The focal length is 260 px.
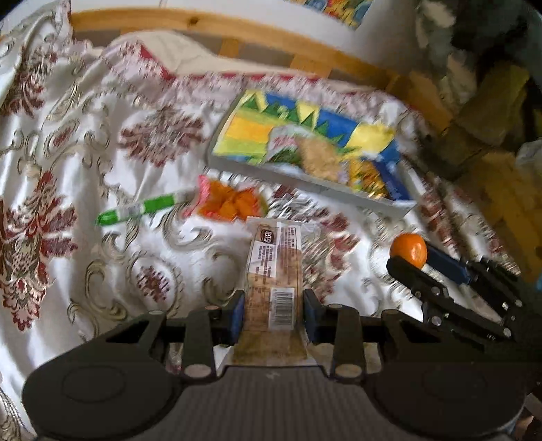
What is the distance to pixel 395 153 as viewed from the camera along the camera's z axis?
19.65 inches

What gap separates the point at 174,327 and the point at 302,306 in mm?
76

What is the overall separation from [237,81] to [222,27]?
16.4 cm

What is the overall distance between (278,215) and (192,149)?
17.6 centimetres

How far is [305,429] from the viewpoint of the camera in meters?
0.039

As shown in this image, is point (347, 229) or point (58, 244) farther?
point (347, 229)

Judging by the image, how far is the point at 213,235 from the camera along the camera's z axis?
0.983ft

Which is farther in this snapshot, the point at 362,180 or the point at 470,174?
the point at 470,174

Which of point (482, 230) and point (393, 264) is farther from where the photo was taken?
point (482, 230)

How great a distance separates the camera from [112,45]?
0.347 meters

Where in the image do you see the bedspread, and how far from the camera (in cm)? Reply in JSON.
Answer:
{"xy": [98, 132], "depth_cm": 31.1}

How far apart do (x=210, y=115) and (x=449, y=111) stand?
0.605 metres

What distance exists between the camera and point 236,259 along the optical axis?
275 mm

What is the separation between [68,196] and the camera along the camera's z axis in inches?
8.78

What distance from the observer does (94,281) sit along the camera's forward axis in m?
0.208

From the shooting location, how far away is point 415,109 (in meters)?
0.602

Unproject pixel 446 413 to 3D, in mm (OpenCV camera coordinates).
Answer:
(38, 41, 34)

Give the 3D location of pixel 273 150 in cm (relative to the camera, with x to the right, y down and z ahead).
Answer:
(0.4, -12.3, 44.0)
